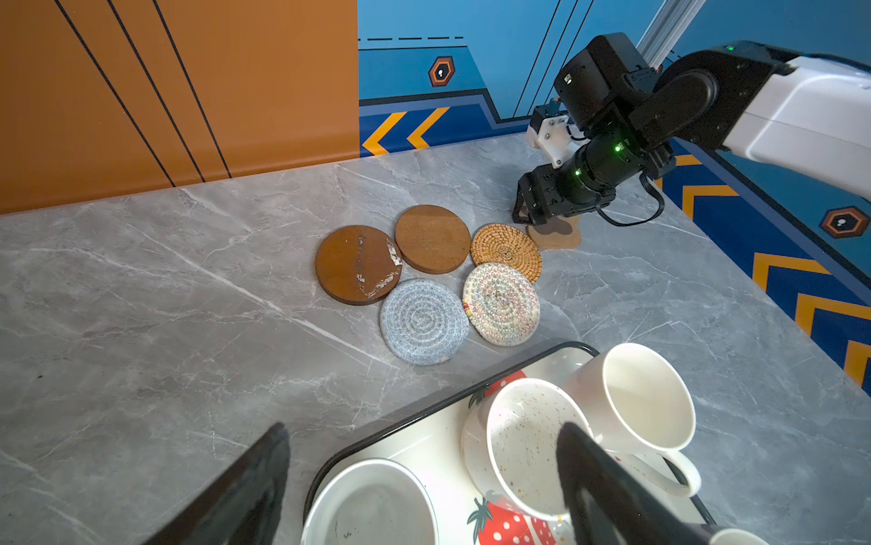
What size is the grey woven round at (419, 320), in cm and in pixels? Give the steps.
Actual size ≈ 10.4 cm
Endpoints: (387, 297), (458, 348)
Size in pixels = √((458 − 387)² + (348 − 297)²) = 87 px
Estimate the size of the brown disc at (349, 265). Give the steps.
Actual size ≈ 10.7 cm
Endpoints: (315, 265), (401, 265)
Size in pixels = 401 − 315 = 86 px
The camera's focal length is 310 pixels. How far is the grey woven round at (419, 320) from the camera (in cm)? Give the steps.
Distance = focal length × actual size ÷ size in pixels = 310 × 10.4 ÷ 87 = 37.1 cm
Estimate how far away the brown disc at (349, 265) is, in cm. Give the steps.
Distance = focal length × actual size ÷ size in pixels = 310 × 10.7 ÷ 86 = 38.6 cm
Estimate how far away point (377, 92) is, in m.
0.463
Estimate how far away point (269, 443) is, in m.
0.083
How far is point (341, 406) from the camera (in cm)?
31.3
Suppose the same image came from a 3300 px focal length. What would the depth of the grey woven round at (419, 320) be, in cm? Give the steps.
Distance = focal length × actual size ÷ size in pixels = 3300 × 10.4 ÷ 87 = 394.5 cm
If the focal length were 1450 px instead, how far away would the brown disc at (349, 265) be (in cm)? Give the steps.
Distance = focal length × actual size ÷ size in pixels = 1450 × 10.7 ÷ 86 = 180.4 cm
